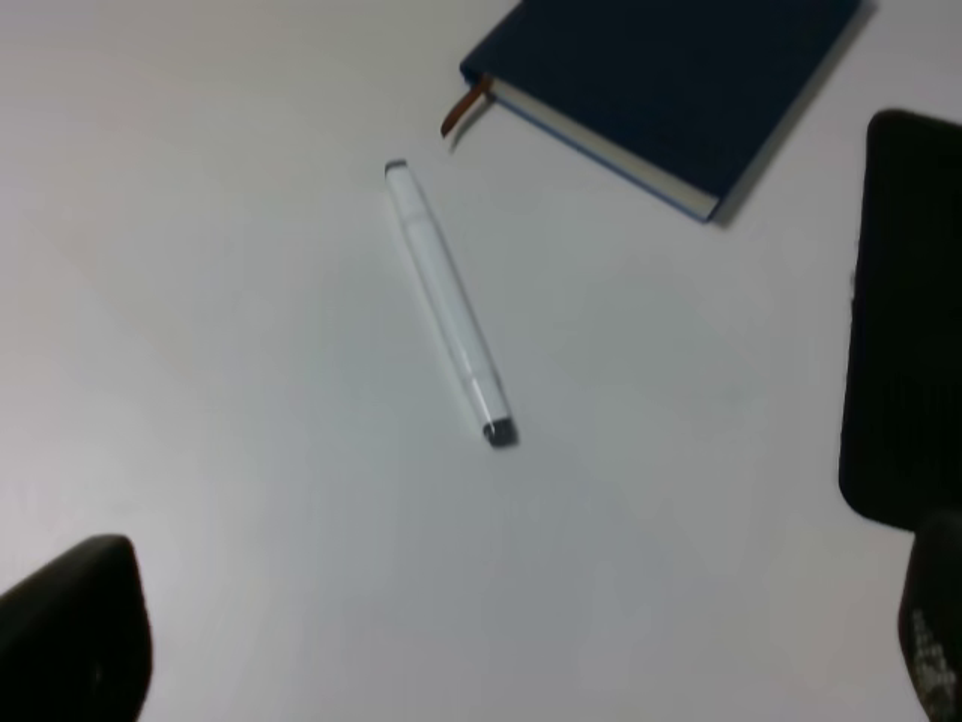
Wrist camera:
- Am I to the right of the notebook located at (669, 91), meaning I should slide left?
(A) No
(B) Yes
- (A)
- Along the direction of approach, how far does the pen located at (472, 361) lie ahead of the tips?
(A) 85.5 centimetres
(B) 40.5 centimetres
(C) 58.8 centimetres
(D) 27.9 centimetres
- (D)
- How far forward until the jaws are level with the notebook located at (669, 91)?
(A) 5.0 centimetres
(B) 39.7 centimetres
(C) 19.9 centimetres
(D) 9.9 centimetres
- (B)
